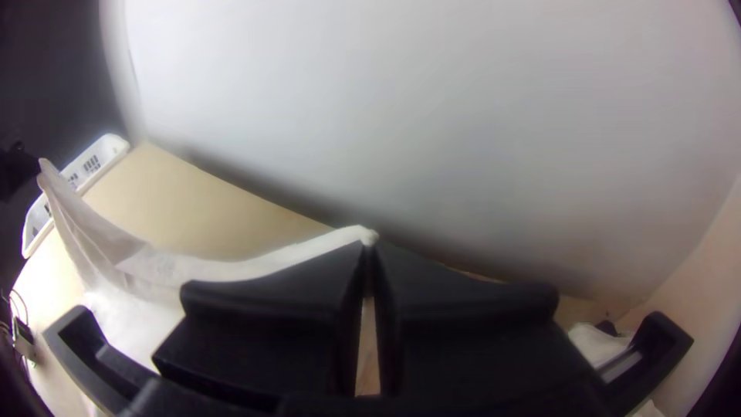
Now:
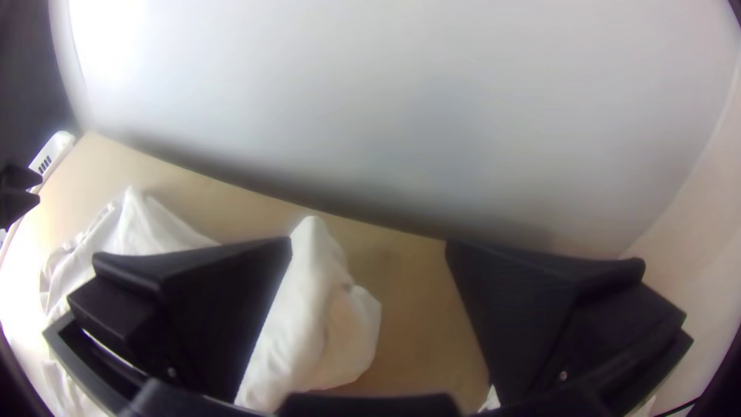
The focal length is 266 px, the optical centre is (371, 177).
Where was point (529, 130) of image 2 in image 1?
[579, 188]
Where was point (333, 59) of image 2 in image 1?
[420, 116]
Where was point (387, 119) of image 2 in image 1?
[463, 173]
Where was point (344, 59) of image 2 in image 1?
[431, 117]
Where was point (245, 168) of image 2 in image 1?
[316, 201]
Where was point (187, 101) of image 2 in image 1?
[262, 132]
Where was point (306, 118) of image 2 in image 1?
[387, 165]
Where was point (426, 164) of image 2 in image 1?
[490, 213]
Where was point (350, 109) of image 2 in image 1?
[431, 161]
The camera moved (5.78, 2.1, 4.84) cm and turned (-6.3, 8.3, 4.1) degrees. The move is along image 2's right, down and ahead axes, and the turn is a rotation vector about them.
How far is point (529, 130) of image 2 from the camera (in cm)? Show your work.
Match in image 1: (579, 188)
Lens distortion: too large to triangulate
Estimated depth ≈ 30.7 cm
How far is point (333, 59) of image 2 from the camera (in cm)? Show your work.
Match in image 1: (420, 116)
Lens distortion: too large to triangulate
Estimated depth ≈ 30.8 cm
